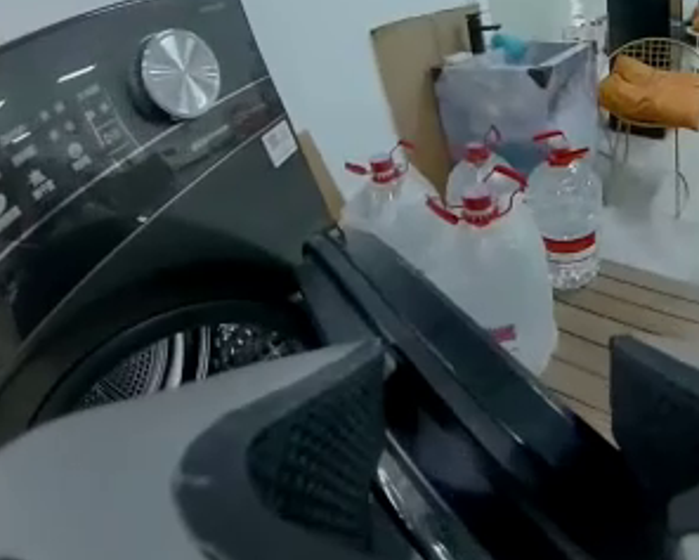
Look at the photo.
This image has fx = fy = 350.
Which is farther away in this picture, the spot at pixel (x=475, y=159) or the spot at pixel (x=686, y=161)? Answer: The spot at pixel (x=686, y=161)
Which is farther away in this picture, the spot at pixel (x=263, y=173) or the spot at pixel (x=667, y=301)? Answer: The spot at pixel (x=667, y=301)
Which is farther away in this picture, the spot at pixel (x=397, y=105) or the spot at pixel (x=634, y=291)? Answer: The spot at pixel (x=397, y=105)
